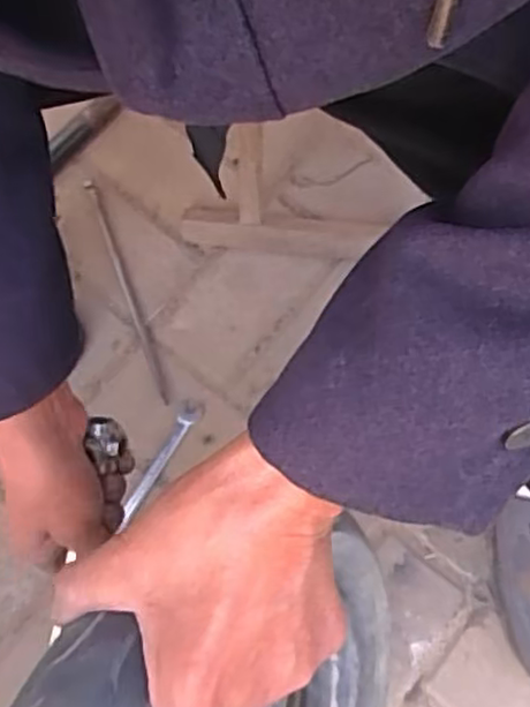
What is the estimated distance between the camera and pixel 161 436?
0.762 m

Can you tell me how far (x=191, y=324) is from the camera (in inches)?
31.45

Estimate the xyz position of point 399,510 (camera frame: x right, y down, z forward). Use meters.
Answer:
(0.050, 0.058, 0.283)

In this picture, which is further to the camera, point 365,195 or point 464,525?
point 365,195

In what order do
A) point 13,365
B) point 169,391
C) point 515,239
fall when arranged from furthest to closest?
point 169,391 → point 13,365 → point 515,239

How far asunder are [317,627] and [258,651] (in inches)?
1.14

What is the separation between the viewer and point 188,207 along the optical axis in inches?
32.29

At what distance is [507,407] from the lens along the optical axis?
244 mm

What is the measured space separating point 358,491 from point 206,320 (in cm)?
54.0

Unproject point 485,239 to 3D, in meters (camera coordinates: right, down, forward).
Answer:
(0.072, -0.037, 0.243)

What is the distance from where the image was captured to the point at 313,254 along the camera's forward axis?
804 mm

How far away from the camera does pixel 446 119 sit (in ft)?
1.289

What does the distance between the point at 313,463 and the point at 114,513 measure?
0.927ft

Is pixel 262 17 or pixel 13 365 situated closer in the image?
pixel 262 17

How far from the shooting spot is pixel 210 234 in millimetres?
801

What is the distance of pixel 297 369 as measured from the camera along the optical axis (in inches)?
10.91

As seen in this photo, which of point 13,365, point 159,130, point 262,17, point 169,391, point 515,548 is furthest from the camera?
point 159,130

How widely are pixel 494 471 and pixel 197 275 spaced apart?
57.1 centimetres

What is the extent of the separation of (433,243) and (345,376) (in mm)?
55

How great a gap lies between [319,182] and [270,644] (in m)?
0.616

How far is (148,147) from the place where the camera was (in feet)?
2.815

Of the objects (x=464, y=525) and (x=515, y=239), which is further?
(x=464, y=525)

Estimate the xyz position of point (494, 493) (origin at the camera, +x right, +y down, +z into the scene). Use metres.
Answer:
(0.088, 0.053, 0.290)
